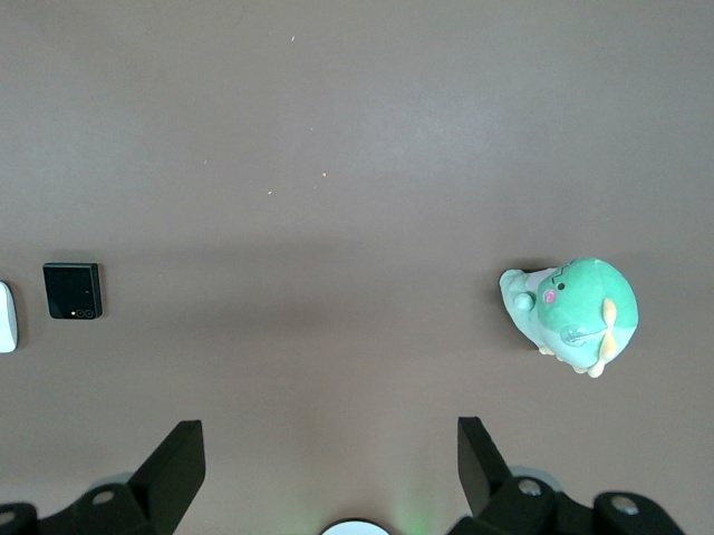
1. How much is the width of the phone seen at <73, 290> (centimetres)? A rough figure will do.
about 8 centimetres
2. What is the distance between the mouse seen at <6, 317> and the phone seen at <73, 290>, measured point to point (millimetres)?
about 109 millimetres
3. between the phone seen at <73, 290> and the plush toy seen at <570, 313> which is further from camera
the phone
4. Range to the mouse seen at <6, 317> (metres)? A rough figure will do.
about 0.63 metres
